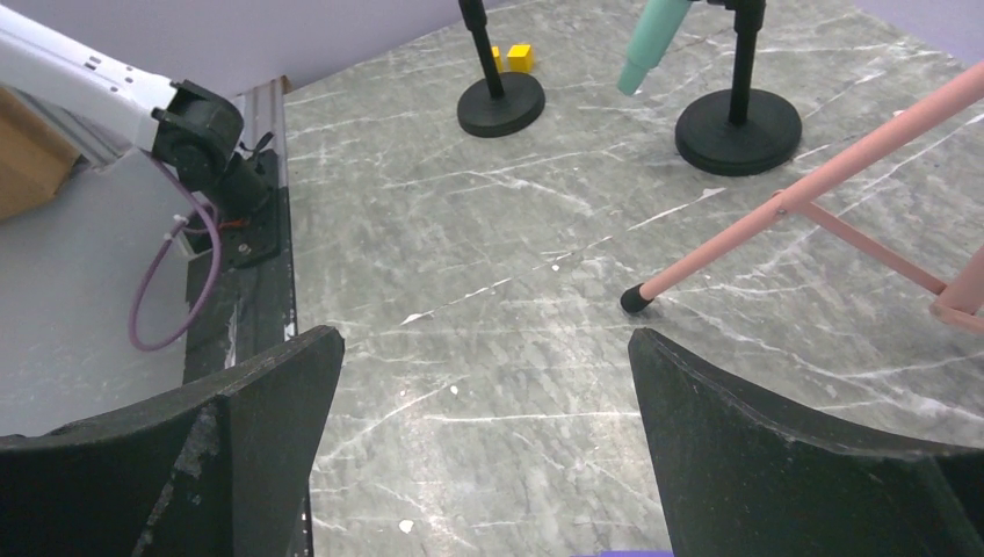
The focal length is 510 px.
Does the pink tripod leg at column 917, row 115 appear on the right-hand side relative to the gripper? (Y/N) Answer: Y
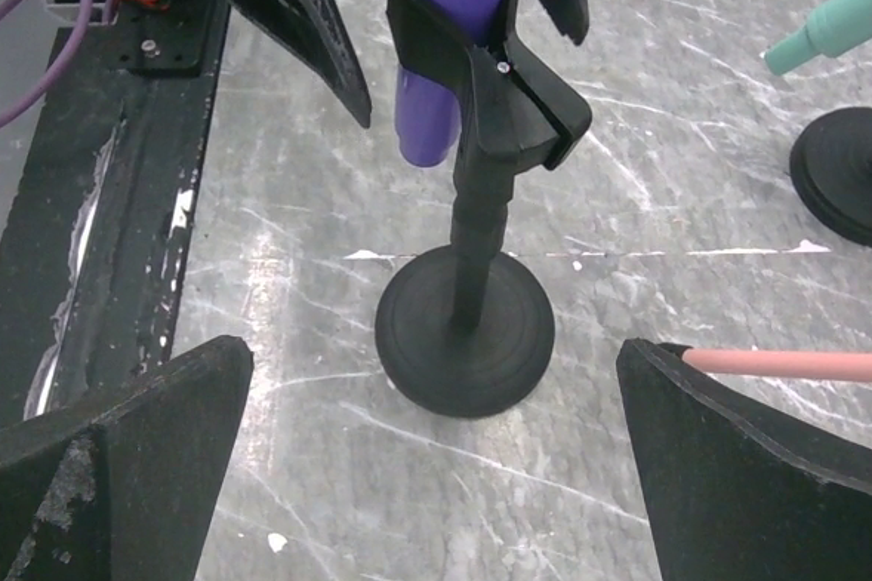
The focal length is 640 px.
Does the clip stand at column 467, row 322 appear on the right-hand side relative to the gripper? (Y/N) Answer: Y
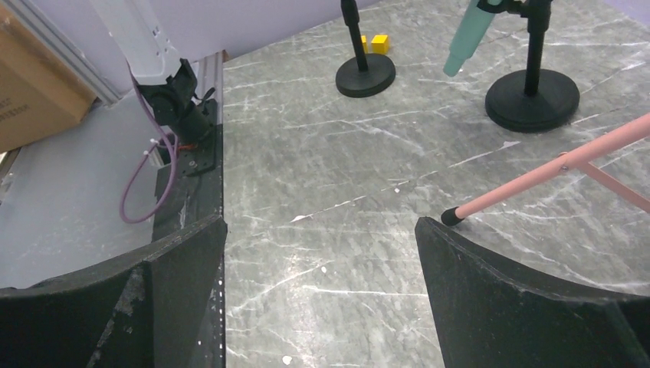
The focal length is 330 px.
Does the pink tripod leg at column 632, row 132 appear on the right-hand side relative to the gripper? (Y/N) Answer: Y
